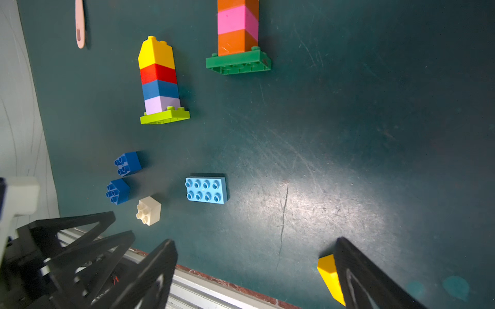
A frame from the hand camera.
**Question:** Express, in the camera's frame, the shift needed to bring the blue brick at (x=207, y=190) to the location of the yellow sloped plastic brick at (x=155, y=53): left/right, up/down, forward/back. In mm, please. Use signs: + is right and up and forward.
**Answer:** -62, 167, -17

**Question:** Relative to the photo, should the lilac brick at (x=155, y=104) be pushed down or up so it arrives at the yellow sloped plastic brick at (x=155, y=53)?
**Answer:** up

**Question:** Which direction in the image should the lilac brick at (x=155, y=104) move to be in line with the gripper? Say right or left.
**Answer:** right

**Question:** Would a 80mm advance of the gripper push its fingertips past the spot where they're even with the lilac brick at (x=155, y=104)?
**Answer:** Nope

